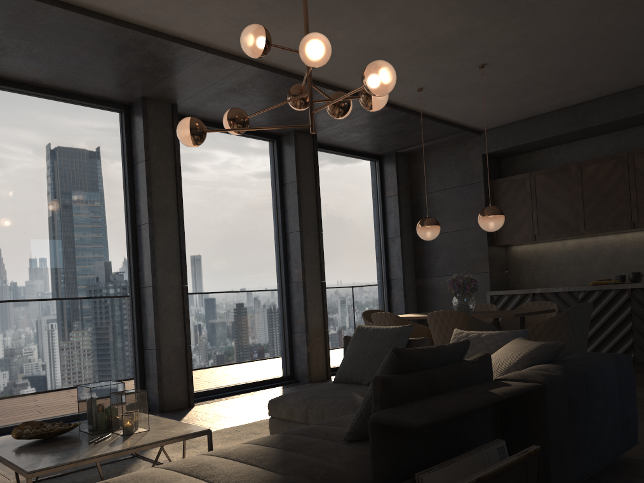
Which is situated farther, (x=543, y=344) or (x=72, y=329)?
(x=72, y=329)

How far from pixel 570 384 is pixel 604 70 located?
4.23 metres

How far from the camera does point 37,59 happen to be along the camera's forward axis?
4.58 m

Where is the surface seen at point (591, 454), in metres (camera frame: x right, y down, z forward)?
(1.30, 1.02, 2.62)

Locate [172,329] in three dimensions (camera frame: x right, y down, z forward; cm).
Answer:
(-146, 86, 540)

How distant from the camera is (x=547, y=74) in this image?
5.68 metres

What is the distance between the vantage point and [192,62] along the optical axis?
4798mm

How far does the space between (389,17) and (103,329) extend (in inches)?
144

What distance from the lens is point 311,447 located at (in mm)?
2233

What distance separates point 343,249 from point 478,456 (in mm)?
5552

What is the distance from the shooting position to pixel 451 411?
6.21ft

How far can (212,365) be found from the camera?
5.96 metres

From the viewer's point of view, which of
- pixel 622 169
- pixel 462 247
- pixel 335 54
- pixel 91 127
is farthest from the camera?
pixel 462 247

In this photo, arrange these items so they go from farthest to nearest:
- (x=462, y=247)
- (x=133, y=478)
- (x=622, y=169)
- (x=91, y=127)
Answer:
(x=462, y=247) > (x=622, y=169) > (x=91, y=127) > (x=133, y=478)

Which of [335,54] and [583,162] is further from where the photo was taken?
[583,162]

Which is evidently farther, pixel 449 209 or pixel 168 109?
pixel 449 209

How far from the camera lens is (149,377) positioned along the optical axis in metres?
5.31

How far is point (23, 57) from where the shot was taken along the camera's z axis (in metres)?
4.52

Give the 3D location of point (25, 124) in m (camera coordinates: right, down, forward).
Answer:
(-2.58, -1.02, 4.99)

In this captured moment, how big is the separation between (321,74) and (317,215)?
2.01m

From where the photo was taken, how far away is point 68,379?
4.93 m

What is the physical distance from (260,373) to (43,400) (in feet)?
7.73

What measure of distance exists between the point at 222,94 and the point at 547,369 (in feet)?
13.5
